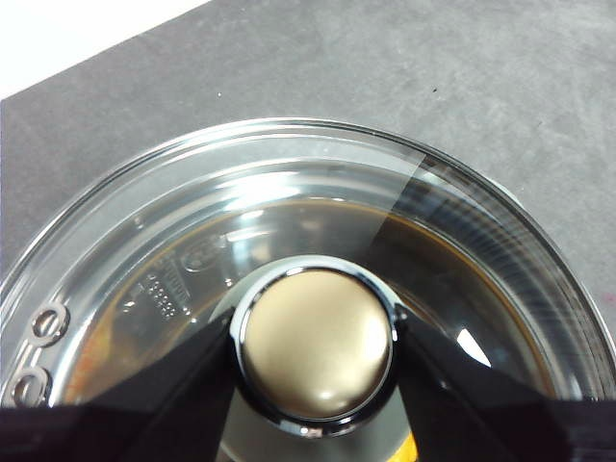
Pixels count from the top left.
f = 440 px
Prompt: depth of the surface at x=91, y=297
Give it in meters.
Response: It's 0.170 m away.

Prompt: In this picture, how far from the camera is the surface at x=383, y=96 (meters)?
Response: I'd say 0.468 m.

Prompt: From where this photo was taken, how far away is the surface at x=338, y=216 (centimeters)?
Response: That's 19.5 cm.

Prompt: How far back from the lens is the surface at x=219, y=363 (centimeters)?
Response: Around 10.4 cm.

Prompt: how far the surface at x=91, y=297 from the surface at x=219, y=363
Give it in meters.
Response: The distance is about 0.092 m.

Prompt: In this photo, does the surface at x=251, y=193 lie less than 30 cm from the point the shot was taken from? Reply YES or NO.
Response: YES

